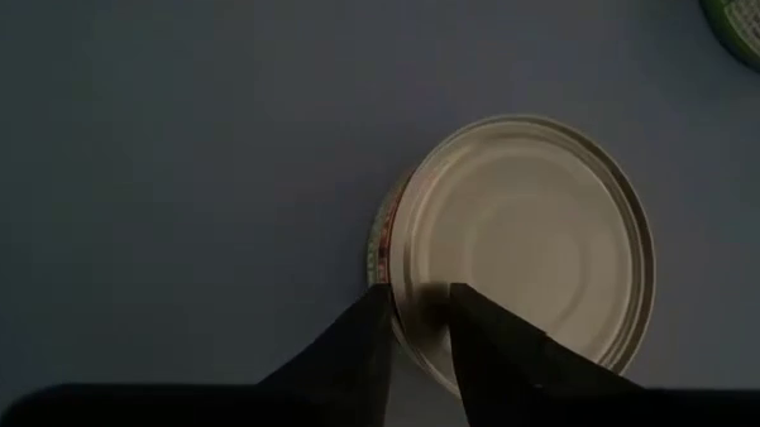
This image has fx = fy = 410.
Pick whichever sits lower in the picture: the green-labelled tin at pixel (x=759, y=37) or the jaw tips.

The jaw tips are lower in the picture.

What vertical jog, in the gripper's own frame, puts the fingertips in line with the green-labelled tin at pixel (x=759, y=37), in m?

Go 0.072 metres up.

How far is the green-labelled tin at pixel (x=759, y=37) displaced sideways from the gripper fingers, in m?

About 0.155 metres right.

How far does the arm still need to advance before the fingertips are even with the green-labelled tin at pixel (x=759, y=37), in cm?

The green-labelled tin at pixel (x=759, y=37): 10.1 centimetres.

